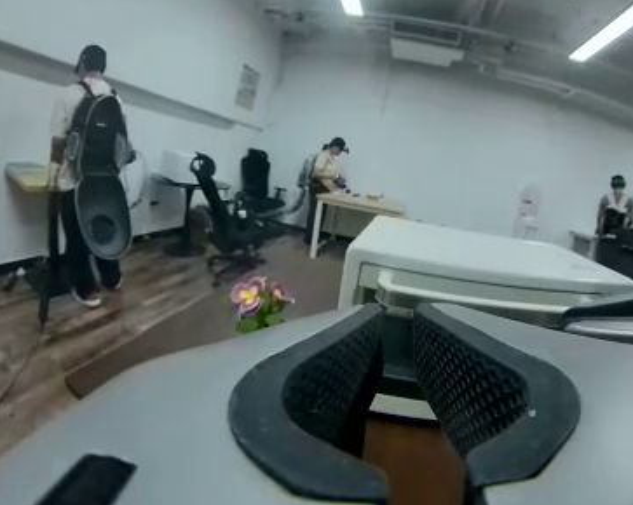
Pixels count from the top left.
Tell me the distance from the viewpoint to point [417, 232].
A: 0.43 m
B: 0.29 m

A

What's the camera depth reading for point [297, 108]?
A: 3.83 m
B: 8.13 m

A

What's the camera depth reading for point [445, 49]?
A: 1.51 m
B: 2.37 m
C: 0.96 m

B

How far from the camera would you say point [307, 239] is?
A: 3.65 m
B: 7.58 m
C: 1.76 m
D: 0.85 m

A

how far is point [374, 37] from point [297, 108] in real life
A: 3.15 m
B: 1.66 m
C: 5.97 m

B

